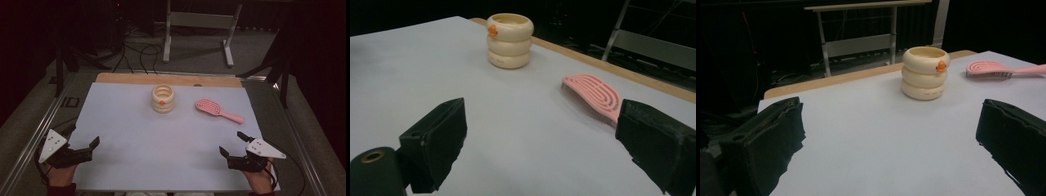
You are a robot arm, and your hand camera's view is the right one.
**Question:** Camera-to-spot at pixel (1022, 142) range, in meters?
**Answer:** 0.07

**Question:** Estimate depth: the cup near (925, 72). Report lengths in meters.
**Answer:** 0.36

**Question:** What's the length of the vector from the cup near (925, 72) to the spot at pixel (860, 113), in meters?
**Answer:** 0.16

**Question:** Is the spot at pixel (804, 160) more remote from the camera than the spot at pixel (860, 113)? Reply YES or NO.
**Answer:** NO.

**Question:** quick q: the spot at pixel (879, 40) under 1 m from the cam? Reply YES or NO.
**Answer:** NO.

